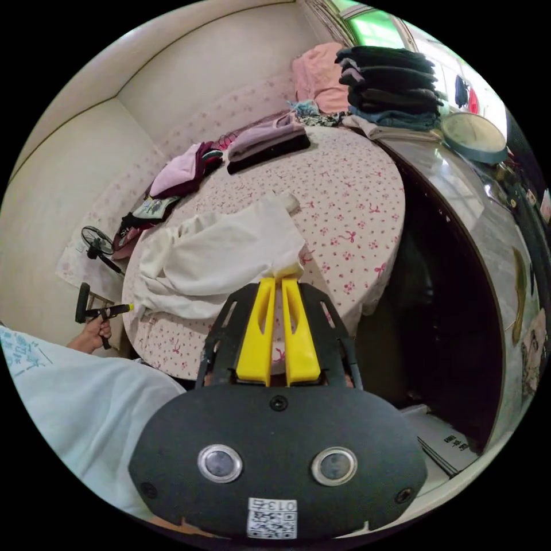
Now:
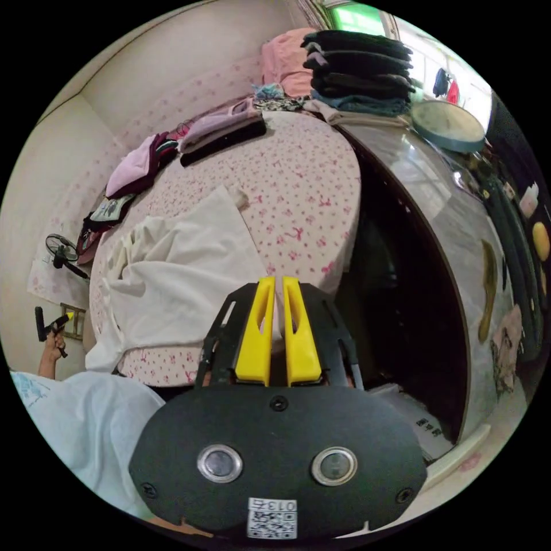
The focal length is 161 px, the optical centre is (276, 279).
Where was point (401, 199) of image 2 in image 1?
[441, 209]
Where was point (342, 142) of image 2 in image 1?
[383, 155]
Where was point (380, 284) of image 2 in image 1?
[417, 300]
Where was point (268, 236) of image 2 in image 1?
[322, 237]
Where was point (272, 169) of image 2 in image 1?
[320, 179]
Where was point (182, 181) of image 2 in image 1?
[230, 186]
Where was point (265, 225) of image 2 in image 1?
[318, 228]
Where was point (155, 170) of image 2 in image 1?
[201, 176]
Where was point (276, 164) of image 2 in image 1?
[324, 174]
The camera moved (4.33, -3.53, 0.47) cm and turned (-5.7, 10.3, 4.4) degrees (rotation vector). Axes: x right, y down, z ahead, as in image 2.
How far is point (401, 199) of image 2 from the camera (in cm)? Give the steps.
In image 1: (441, 209)
Lens distortion: too large to triangulate
Depth ≈ 27.5 cm
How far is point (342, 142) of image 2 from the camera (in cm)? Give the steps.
In image 1: (383, 155)
Lens distortion: too large to triangulate
Depth ≈ 36.9 cm
